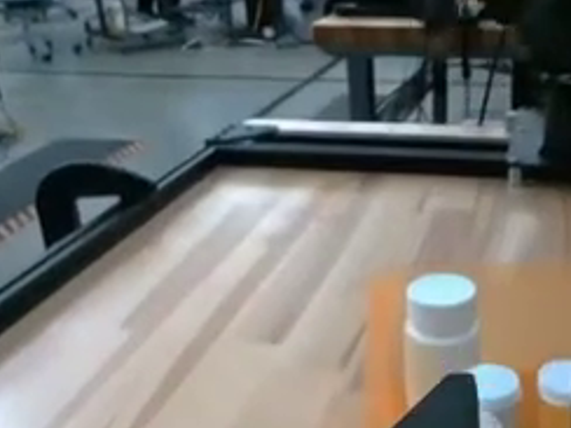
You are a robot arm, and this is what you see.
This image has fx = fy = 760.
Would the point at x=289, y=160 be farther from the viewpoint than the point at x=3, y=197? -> no
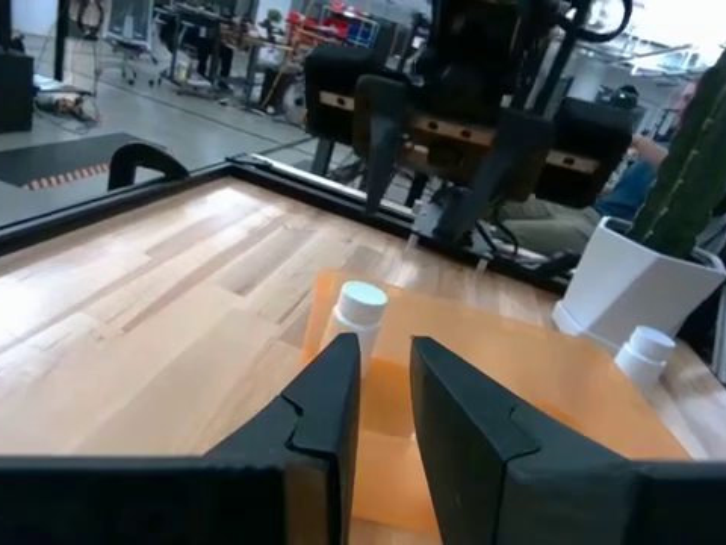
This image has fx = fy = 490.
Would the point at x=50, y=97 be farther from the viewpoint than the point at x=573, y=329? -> yes
